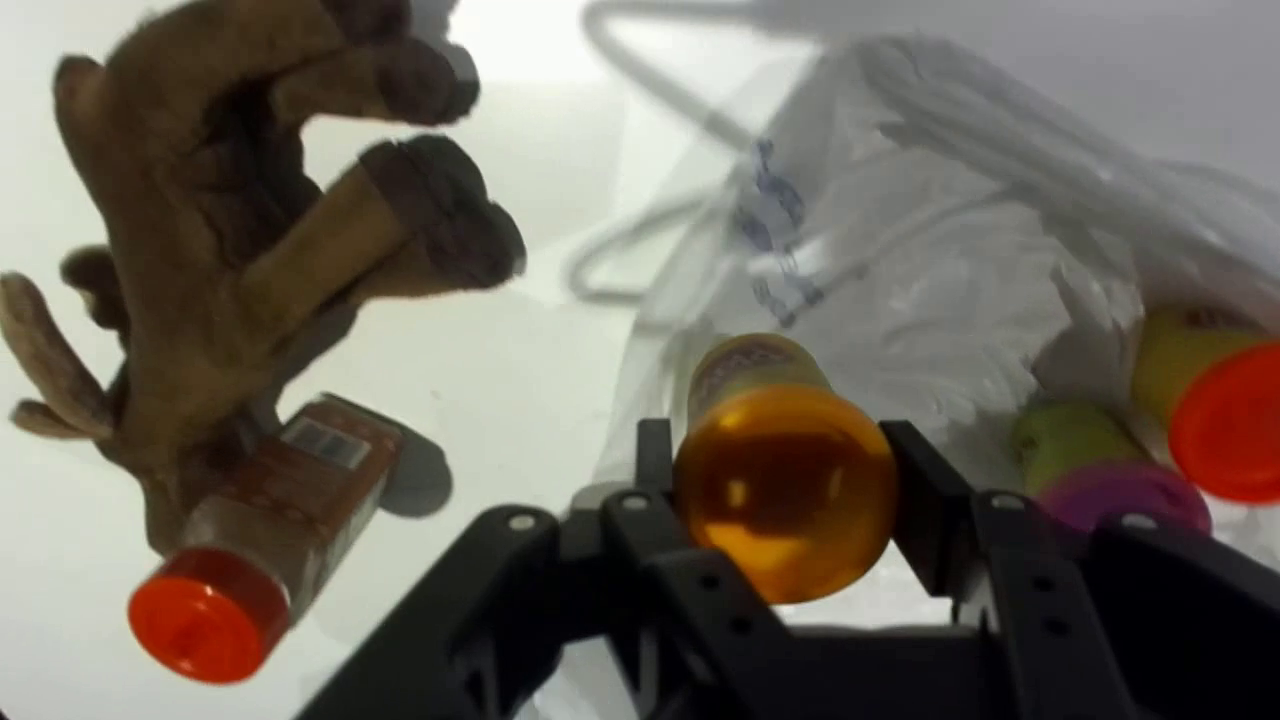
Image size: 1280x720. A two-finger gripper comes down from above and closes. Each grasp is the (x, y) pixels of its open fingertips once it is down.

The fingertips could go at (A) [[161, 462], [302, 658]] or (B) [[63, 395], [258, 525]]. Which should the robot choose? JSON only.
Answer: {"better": "A", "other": "finger_hits_object"}

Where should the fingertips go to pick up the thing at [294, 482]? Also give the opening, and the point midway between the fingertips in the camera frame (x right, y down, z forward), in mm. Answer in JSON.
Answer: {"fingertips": [[159, 502], [334, 623]], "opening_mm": 70, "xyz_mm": [-134, 68, 250]}

